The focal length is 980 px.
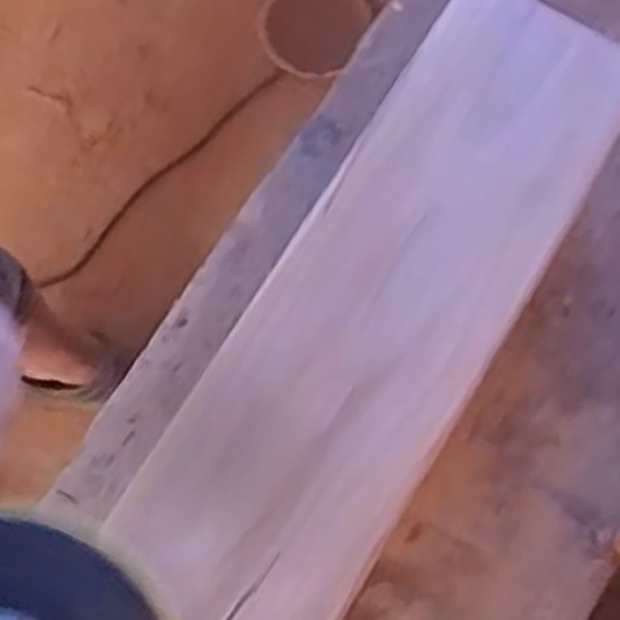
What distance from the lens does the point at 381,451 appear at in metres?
0.460

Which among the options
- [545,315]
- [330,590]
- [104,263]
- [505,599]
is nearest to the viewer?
[330,590]

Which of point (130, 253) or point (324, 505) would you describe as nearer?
point (324, 505)

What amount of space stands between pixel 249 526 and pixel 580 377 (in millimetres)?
255

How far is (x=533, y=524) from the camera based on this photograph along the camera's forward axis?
0.572m

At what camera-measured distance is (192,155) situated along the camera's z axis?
4.665 feet

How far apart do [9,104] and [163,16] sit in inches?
10.58

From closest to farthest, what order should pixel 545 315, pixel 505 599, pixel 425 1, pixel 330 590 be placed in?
pixel 330 590 < pixel 505 599 < pixel 545 315 < pixel 425 1

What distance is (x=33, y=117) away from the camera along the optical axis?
142.4 cm

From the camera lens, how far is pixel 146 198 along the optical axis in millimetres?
1396

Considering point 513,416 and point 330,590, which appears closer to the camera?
point 330,590

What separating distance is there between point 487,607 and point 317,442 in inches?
6.78

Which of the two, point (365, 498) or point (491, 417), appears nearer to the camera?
point (365, 498)

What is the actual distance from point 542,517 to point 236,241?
0.835 ft

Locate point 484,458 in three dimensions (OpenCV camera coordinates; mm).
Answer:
(104, 89, 583)

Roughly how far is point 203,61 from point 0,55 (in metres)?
0.304

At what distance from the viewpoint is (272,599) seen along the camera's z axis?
43.0 cm

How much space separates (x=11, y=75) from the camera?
1460 mm

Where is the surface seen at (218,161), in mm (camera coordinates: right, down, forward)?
(-133, -213, 1423)

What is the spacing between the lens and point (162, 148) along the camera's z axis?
1425mm

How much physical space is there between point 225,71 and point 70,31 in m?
0.245

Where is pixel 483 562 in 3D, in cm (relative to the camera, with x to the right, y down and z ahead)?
(10.1, 14.7, 56.1)

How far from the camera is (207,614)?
1.381 feet
